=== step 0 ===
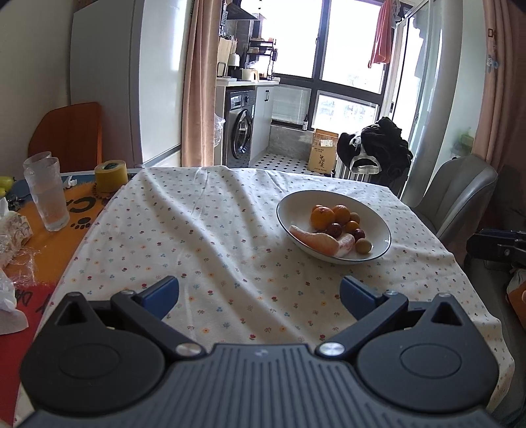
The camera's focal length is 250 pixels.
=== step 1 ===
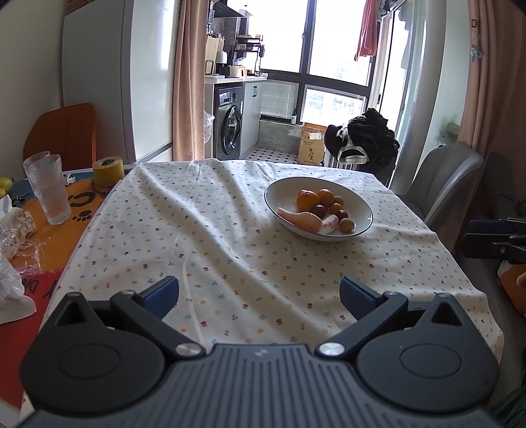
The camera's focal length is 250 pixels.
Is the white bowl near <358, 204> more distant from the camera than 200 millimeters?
Yes
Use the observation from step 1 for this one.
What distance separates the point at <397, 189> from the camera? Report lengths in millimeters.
1378
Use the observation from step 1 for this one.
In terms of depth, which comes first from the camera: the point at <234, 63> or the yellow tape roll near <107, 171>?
yellow tape roll near <107, 171>
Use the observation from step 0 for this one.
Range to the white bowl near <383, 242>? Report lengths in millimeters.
379
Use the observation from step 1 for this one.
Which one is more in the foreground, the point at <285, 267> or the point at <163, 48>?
point at <285, 267>
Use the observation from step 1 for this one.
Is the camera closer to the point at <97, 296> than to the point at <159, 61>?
Yes
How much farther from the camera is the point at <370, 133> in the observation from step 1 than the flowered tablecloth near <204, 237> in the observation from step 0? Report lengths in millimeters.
856
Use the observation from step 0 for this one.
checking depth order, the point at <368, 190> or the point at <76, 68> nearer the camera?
point at <368, 190>
